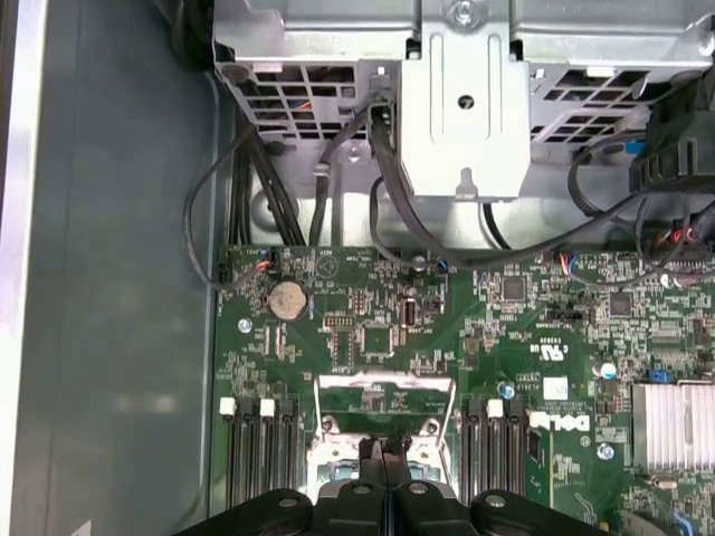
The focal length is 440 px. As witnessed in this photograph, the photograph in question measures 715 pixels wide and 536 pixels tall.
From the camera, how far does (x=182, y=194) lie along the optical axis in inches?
8.01

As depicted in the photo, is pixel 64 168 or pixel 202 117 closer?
pixel 64 168

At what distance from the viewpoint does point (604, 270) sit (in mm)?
243

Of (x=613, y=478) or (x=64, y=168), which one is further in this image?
(x=613, y=478)

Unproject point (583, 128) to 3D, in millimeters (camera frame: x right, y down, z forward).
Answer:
(121, -77, 233)

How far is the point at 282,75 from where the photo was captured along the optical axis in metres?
0.185

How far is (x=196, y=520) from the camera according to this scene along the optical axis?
22.5cm

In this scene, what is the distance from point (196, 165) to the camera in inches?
8.64

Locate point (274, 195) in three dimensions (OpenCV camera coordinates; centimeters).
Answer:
(-4.8, -4.5, 25.8)

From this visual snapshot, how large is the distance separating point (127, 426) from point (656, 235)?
27.5cm

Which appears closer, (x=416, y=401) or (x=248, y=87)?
(x=248, y=87)

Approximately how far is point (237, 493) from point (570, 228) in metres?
0.239

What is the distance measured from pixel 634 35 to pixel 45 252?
0.214 metres

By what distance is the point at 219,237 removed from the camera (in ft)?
0.821

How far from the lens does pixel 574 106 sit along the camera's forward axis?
0.208m

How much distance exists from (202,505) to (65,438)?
0.131 meters

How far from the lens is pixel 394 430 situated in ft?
0.782

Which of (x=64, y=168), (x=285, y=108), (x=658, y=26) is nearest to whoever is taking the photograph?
(x=64, y=168)

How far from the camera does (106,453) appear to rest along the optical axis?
0.146 metres

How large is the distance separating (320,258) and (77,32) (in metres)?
0.148

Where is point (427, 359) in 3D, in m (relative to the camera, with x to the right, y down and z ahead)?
(0.039, 0.046, 0.242)

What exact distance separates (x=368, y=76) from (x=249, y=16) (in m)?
0.052

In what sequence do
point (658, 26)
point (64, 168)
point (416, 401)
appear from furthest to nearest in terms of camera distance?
point (416, 401) → point (658, 26) → point (64, 168)
